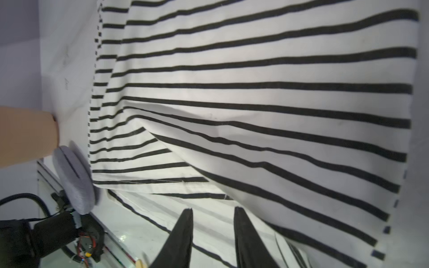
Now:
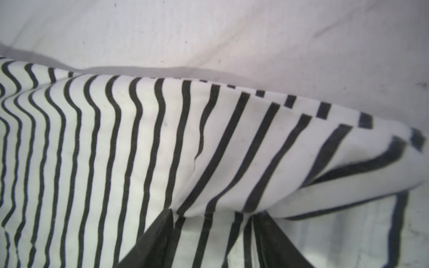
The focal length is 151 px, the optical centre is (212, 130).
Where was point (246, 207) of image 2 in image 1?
moved
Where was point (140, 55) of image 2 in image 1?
out of view
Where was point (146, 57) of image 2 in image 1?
out of view
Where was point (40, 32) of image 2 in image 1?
out of view
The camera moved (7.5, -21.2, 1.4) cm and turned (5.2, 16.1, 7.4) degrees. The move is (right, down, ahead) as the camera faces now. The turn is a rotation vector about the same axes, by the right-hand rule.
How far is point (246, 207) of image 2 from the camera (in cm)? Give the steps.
Match in image 1: it moved, so can't triangulate
Estimated depth: about 8.2 cm
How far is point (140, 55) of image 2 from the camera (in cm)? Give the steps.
Match in image 1: out of view, so can't triangulate
Estimated depth: about 11.4 cm
